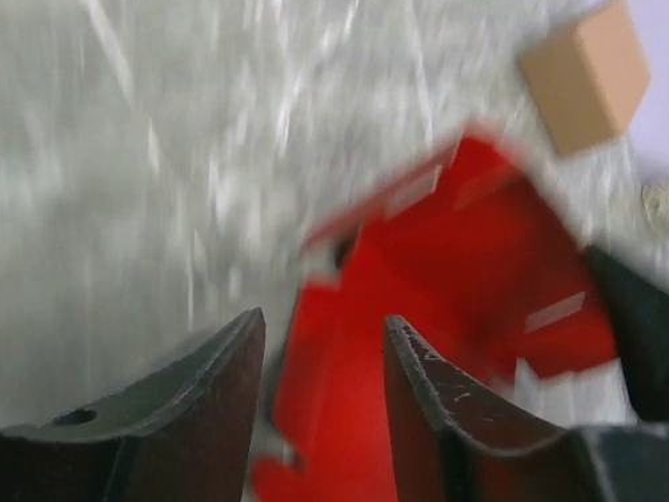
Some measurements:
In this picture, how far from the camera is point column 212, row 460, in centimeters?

9.5 centimeters.

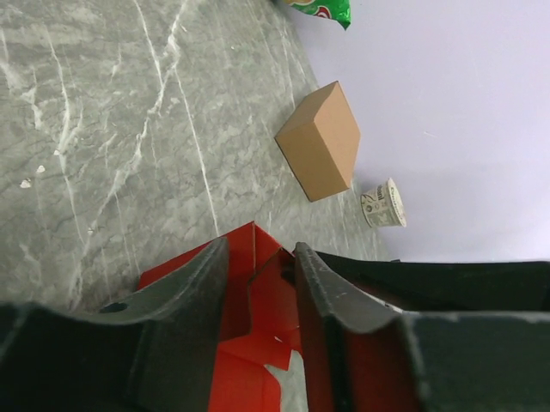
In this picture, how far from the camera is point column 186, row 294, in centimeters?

8.5 centimeters.

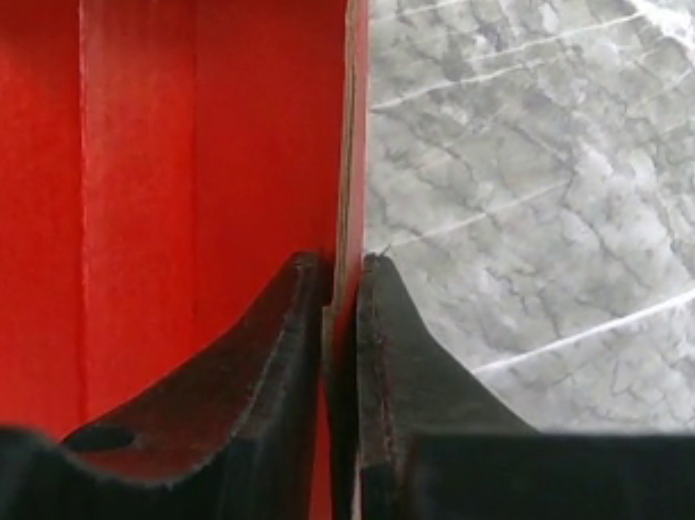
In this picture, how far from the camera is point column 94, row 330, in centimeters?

19.6 centimeters.

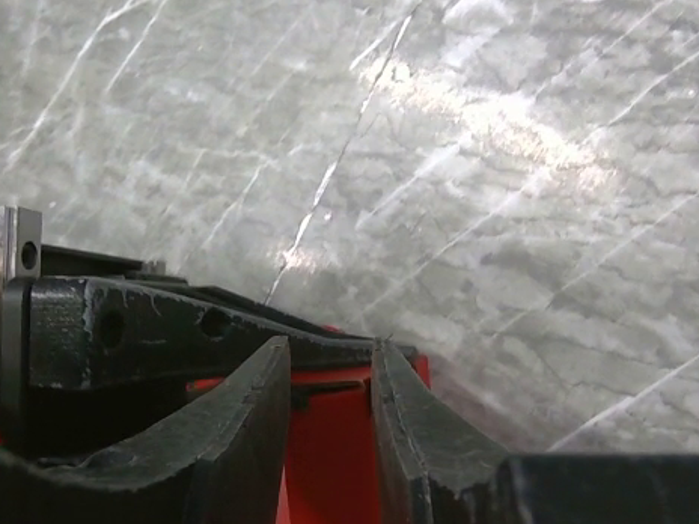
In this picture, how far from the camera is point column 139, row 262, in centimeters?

19.0 centimeters.

